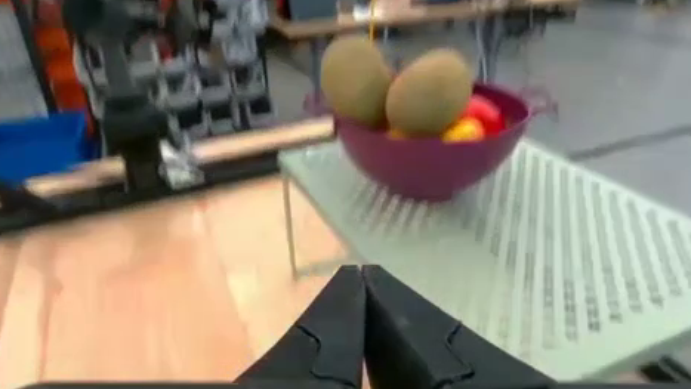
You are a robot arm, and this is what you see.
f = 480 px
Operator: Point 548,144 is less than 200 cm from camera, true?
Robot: No
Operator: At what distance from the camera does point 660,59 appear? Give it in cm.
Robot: About 430 cm.
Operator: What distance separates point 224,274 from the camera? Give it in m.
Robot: I'd estimate 0.55 m.
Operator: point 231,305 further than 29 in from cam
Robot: No
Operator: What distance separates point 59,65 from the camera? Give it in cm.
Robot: I'd say 239 cm.
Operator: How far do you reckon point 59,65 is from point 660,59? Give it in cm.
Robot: Approximately 466 cm.
